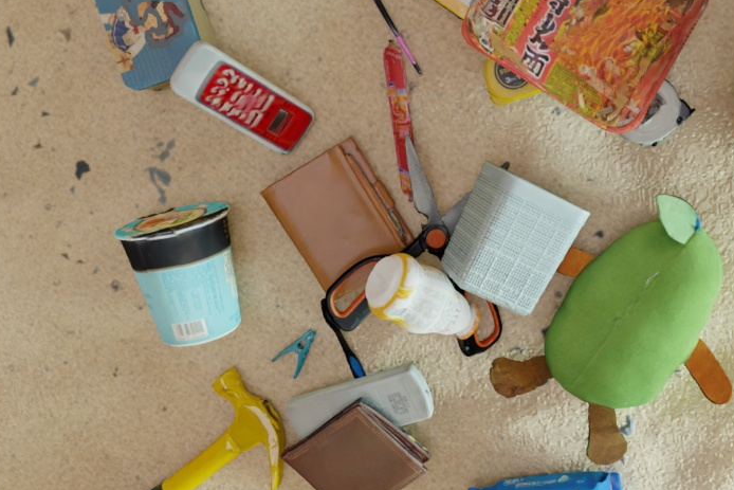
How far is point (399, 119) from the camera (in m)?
0.919
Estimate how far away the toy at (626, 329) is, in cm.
90.0
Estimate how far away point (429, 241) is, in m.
0.920
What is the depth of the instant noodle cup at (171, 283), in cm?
94.7
